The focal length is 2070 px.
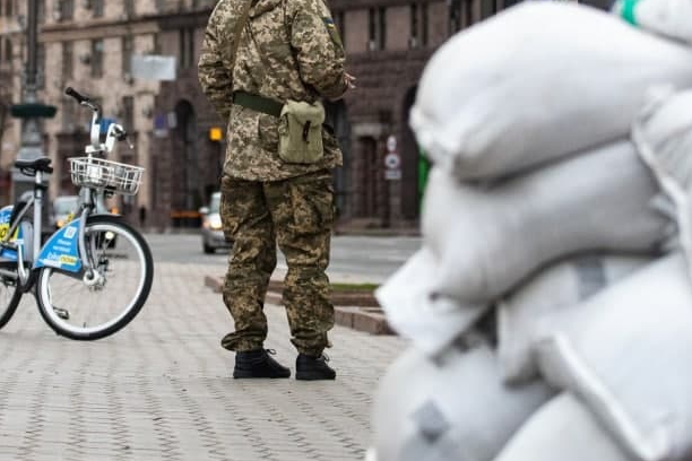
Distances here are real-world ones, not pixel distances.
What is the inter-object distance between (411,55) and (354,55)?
3.82 m

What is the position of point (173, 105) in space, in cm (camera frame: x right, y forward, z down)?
(-659, 7912, -477)

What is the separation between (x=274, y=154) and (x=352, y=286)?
31.5 feet

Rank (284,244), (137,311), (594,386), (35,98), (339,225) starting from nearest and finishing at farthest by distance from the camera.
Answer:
(594,386) → (284,244) → (137,311) → (35,98) → (339,225)

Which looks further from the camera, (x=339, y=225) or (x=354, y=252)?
(x=339, y=225)

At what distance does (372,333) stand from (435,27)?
170 feet

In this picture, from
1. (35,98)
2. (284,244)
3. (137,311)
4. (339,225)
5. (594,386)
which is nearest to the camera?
(594,386)

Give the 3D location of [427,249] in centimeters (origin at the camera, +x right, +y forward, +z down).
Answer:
(18, 443, 4)

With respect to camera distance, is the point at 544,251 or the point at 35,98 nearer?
the point at 544,251

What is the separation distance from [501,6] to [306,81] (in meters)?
9.03

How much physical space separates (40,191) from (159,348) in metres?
2.12

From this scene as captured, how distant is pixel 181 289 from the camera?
2157 centimetres

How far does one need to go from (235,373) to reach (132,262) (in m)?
2.69

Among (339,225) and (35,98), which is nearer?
(35,98)

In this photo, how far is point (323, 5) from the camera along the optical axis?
30.9 feet

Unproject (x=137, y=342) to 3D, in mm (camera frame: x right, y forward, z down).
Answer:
(-1240, 12360, 668)

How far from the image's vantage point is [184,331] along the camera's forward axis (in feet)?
44.9

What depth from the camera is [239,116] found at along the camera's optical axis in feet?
30.9

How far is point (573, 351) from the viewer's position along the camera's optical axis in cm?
374

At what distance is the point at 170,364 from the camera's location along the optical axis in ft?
34.7

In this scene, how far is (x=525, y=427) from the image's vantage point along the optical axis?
3851 mm

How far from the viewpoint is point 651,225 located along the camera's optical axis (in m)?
4.01

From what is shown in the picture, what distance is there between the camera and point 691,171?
3765mm
